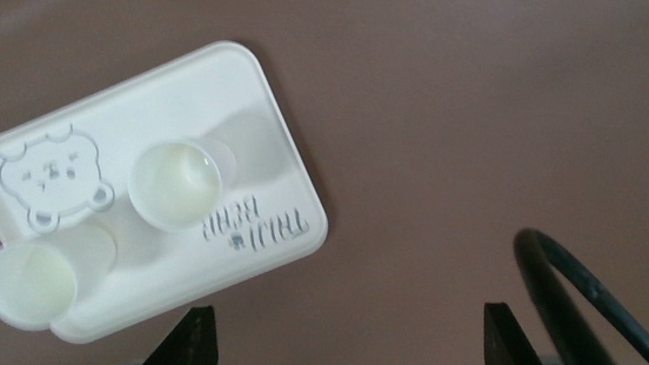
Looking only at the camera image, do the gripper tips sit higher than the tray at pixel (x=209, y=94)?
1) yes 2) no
2
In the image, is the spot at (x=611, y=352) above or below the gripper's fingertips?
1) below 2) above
1
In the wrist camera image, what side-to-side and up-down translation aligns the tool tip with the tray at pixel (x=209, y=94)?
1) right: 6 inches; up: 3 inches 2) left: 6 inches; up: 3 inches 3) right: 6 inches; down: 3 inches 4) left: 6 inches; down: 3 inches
2
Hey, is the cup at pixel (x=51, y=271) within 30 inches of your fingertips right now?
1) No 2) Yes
2
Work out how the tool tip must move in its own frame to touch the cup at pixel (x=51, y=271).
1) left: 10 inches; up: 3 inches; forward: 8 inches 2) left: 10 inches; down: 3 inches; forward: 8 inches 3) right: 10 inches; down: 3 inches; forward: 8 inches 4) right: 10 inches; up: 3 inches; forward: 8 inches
2
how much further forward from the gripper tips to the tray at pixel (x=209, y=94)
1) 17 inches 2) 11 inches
2
